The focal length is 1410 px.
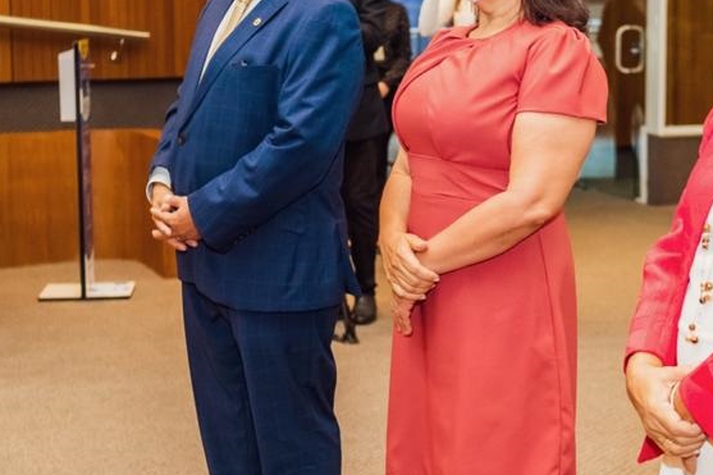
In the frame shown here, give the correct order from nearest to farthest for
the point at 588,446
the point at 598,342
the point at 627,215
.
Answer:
the point at 588,446, the point at 598,342, the point at 627,215

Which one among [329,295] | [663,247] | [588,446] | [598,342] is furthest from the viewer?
[598,342]

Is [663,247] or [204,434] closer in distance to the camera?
[663,247]

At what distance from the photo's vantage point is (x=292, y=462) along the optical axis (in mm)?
3109

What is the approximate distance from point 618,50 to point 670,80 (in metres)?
0.40

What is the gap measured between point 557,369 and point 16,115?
6002 millimetres

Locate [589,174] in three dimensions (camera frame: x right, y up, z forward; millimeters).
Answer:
(1690, 454, 10126)

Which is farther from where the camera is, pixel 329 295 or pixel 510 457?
pixel 329 295

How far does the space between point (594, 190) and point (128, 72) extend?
11.8ft

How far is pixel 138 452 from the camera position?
14.8 ft

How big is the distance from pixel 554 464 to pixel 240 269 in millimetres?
897

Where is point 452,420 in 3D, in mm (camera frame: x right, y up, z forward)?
(170, -322, 2499)

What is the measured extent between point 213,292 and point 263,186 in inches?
11.7

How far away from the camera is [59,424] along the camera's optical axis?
4.83m

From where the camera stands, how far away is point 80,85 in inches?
268

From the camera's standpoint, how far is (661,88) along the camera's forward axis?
30.4 ft

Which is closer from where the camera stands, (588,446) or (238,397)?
(238,397)

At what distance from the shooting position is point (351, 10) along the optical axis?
308cm

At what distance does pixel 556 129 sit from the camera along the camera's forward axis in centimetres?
236

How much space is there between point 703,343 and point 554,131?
615mm

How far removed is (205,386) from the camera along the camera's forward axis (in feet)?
10.6

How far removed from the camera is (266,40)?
3.02 m

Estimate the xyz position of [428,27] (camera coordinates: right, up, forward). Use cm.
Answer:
(31, 90, 602)
